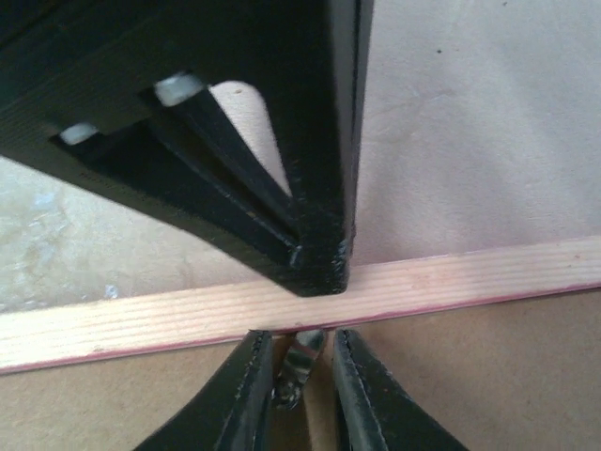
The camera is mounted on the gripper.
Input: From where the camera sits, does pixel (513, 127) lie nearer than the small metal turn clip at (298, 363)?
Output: no
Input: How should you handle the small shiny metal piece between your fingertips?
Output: Grip it lightly by its sides.
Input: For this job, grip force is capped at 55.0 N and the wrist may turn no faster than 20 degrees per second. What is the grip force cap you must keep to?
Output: The grip force cap is 55.0 N.
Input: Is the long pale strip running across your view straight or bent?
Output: The strip is straight.
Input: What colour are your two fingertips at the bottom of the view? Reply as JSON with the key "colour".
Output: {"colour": "black"}
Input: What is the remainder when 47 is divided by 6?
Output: The remainder is 5
